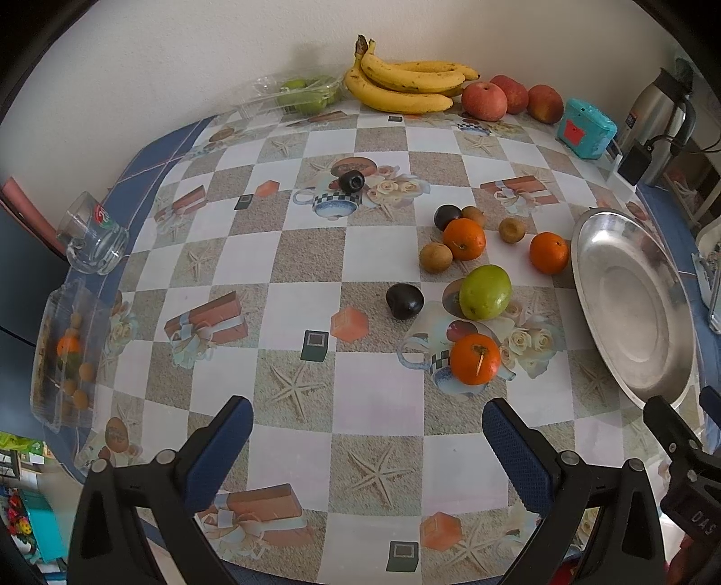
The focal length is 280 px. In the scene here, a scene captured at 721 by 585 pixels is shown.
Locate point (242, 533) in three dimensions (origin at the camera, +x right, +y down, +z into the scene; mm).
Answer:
(-100, 177, 157)

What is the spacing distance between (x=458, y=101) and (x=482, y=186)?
0.824ft

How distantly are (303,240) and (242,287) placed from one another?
7.4cm

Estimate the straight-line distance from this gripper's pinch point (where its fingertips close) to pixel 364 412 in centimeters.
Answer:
7.3

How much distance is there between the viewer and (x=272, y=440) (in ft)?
0.624

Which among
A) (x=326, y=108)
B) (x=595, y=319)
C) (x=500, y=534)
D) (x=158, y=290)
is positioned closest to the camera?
(x=500, y=534)

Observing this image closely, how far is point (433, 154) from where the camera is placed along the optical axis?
0.950 feet

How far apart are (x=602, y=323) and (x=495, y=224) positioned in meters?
0.152

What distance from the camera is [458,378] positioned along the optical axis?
0.183 metres

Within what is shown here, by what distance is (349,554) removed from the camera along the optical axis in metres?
0.150

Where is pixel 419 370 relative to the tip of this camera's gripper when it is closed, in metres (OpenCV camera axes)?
(0.041, 0.005, 0.072)

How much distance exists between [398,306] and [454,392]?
0.077 m

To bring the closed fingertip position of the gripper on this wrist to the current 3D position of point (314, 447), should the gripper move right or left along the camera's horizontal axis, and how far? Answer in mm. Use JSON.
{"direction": "left", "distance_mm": 37}

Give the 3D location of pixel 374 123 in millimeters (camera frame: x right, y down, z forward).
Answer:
(13, -277, 325)

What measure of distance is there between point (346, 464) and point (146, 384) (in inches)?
8.53

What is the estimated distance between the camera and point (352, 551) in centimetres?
15.1

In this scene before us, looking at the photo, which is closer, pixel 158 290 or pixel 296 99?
pixel 158 290

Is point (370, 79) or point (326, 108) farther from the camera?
point (326, 108)

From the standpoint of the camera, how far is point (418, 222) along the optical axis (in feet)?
0.835

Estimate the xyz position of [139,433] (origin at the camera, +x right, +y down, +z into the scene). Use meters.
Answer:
(-0.230, 0.119, 0.193)

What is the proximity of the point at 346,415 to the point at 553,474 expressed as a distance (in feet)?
0.513

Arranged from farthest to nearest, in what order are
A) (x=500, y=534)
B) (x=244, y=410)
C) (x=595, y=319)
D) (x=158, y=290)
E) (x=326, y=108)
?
(x=326, y=108) → (x=158, y=290) → (x=595, y=319) → (x=500, y=534) → (x=244, y=410)

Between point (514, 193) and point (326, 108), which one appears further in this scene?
point (326, 108)

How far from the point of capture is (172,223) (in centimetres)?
29.1

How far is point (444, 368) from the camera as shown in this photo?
20.1 centimetres

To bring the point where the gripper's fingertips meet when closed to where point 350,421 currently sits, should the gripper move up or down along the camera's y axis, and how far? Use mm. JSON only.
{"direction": "down", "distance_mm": 42}

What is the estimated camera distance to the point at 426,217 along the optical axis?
10.10 inches
